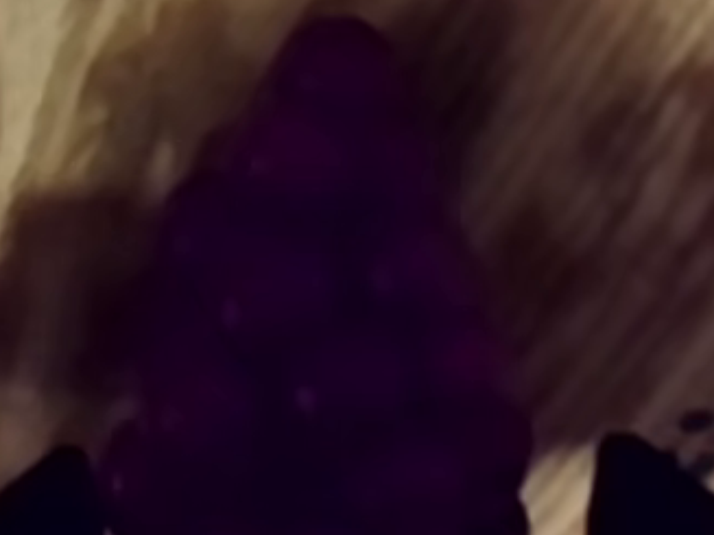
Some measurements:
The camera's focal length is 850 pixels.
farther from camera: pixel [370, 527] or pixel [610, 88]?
pixel [610, 88]
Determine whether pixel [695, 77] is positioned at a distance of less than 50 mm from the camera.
no
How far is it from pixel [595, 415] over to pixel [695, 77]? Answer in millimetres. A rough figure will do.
63 mm
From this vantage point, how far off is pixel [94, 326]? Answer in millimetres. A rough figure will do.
144 mm
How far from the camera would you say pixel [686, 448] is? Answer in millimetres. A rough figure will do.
148 mm
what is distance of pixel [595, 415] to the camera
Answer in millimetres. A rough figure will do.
148 mm
